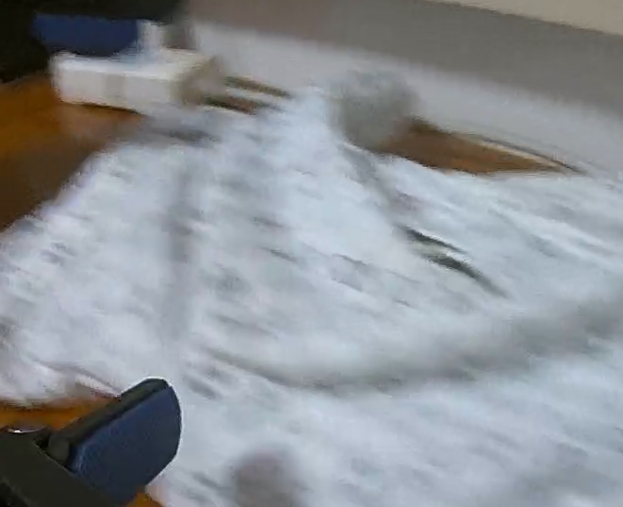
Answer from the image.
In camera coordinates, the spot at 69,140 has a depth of 39.5 cm.
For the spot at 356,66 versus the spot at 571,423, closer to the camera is the spot at 571,423.
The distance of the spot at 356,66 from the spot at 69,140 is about 17.4 cm.
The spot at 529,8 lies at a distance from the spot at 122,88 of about 25.6 cm.
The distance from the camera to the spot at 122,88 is 41.6 cm.
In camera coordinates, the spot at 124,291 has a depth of 21.7 cm.
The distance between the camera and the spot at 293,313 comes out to 19.9 cm.
